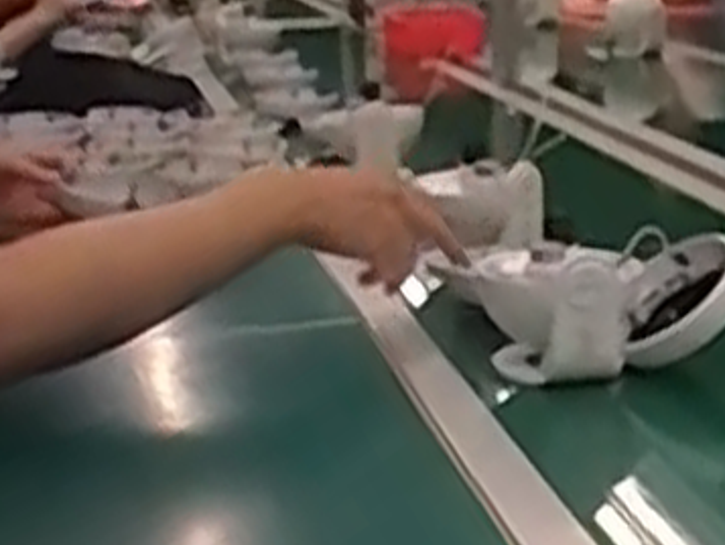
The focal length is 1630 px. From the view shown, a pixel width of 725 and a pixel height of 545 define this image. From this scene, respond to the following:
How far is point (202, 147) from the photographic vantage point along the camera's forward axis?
183.8 centimetres

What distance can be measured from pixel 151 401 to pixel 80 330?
12.0 centimetres

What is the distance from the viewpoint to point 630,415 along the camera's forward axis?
3.793 feet

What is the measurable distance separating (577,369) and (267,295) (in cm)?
25.6

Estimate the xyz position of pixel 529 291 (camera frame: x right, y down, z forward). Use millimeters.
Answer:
(117, 14, 1142)

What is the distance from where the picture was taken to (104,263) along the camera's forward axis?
107.2 cm

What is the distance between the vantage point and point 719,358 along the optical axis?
4.186ft

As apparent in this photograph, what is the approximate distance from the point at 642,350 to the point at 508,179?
31.0 cm

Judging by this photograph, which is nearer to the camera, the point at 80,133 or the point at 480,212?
the point at 480,212

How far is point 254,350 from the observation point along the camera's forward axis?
127.7cm

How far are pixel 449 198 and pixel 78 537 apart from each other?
570 millimetres

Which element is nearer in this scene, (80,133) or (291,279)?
(291,279)

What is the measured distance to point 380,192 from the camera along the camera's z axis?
3.949ft

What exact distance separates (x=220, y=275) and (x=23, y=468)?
9.21 inches

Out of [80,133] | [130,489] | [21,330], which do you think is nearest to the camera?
[130,489]

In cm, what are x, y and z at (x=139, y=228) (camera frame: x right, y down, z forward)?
(-14.8, -2.9, 108.1)

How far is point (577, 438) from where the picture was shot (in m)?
1.13

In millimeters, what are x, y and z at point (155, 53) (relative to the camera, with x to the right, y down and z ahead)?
(-316, -333, 2497)

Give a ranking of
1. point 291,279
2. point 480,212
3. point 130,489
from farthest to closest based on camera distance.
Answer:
point 480,212
point 291,279
point 130,489

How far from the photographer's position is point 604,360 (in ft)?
3.65

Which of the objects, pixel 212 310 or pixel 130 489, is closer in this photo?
pixel 130 489

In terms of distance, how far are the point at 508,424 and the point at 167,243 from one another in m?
0.26

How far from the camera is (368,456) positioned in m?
0.96
